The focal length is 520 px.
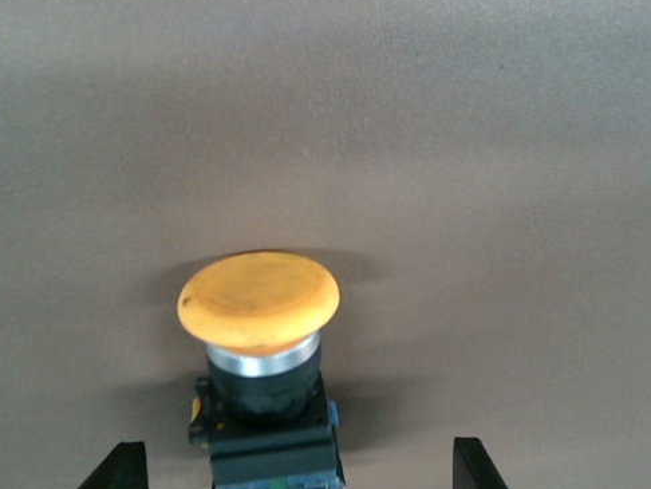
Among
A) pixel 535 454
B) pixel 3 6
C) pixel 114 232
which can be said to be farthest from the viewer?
pixel 535 454

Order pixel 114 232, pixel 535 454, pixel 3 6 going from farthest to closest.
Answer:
1. pixel 535 454
2. pixel 114 232
3. pixel 3 6

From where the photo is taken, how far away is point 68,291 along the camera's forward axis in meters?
0.14

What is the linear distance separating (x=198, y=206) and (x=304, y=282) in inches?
1.35

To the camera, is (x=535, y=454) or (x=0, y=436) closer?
(x=0, y=436)

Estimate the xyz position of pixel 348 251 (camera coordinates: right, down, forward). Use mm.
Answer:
(7, 2, 146)

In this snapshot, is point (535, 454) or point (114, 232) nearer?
point (114, 232)

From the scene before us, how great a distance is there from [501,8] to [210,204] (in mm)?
87

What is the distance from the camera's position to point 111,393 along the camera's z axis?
152 mm

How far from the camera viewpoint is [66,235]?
5.25 inches

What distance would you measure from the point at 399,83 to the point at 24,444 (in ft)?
0.49

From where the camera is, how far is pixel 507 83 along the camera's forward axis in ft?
0.44

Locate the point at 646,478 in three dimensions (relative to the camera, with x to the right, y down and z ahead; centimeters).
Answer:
(12.6, 9.2, 19.7)

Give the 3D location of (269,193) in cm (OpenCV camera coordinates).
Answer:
(-1.4, -1.3, 13.7)

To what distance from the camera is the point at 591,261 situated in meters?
0.16

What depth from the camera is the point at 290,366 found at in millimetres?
127

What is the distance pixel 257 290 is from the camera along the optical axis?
12.6 centimetres

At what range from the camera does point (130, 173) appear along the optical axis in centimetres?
13.0

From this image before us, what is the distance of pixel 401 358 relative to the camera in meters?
0.16

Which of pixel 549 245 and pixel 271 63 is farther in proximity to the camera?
pixel 549 245

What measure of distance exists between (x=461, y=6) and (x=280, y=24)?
0.04m

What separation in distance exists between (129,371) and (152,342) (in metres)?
0.01

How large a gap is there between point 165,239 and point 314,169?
0.142ft
